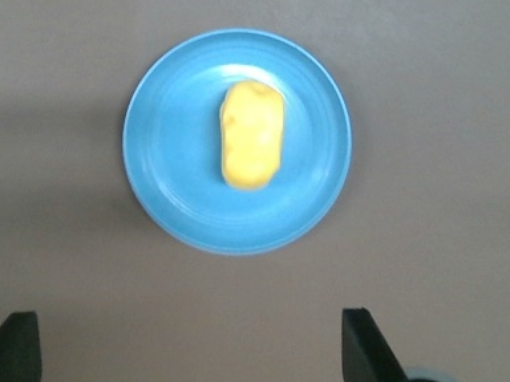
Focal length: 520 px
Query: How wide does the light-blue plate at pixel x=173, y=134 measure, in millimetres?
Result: ~200 millimetres
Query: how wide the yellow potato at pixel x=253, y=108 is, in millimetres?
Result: ~50 millimetres
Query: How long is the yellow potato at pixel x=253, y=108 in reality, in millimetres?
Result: ~91 millimetres
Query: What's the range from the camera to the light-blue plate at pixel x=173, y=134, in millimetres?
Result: ~464 millimetres
